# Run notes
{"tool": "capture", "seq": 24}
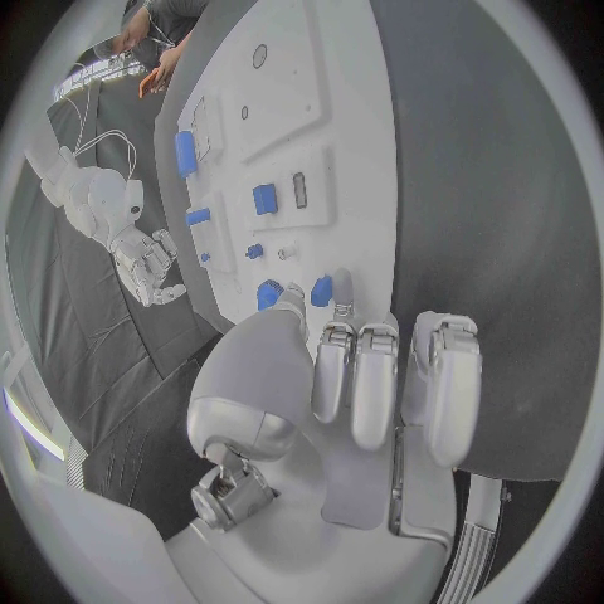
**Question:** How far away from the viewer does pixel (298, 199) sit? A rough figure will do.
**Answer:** About 135 mm

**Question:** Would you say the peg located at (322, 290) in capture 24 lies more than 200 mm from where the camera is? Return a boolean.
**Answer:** False

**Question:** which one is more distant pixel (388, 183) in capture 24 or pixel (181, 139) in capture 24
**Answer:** Pixel (181, 139) in capture 24

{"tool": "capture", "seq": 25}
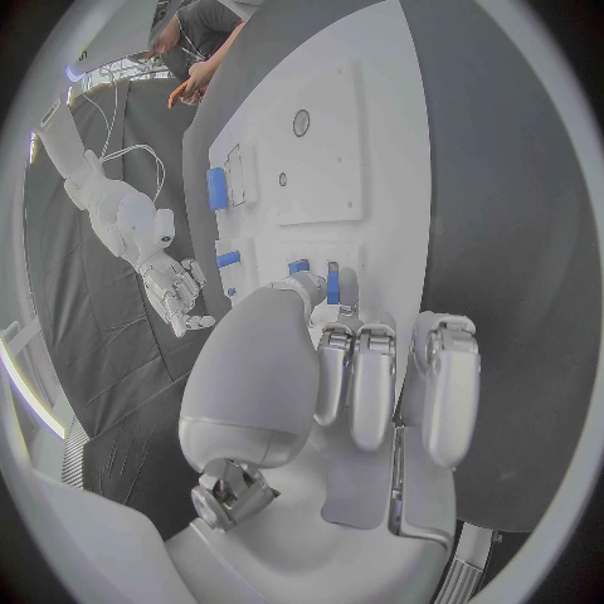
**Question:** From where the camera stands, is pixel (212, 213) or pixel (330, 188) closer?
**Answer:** Pixel (330, 188)

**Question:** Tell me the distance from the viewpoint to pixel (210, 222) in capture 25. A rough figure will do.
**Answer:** About 371 mm

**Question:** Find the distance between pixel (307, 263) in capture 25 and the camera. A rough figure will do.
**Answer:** About 169 mm

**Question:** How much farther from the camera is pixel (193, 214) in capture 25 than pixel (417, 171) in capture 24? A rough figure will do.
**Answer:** 388 mm

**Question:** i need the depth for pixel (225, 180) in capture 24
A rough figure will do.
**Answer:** About 196 mm

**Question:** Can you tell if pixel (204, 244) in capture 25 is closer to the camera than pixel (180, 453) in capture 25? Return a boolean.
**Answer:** True

